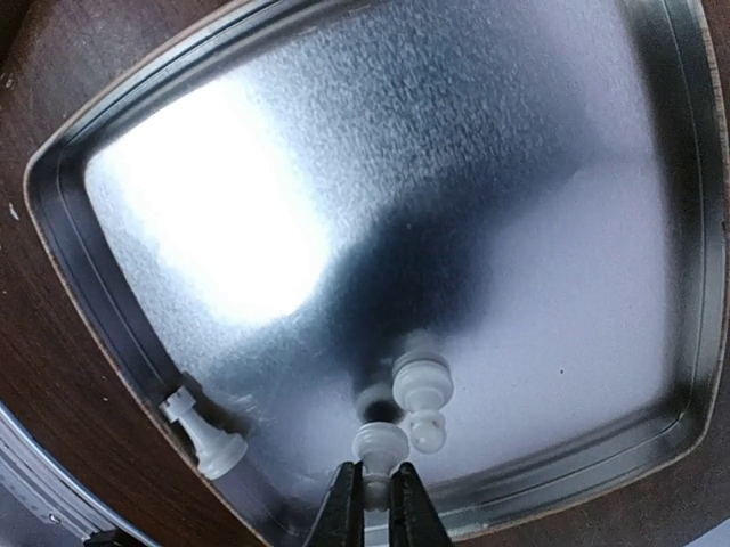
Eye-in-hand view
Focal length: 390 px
How far from the camera would you say point [622, 342] is? Give it in cm. 9.5 centimeters
Say the depth of point [180, 230]. Give it in cm. 8.9 centimeters
depth from camera for point [570, 73]
Give it in cm. 6.9 centimeters
Find the distance between point [398, 138] and the camera. Give it in cm. 7.8 centimeters
So how far is point [448, 519] from point [622, 342]? Give it in cm. 8.6 centimeters
Point [629, 71] and point [448, 519]: which of them is farther from the lens? Point [448, 519]
How far away from the viewer does point [457, 95] sit? Give it in cm. 7.4 centimeters
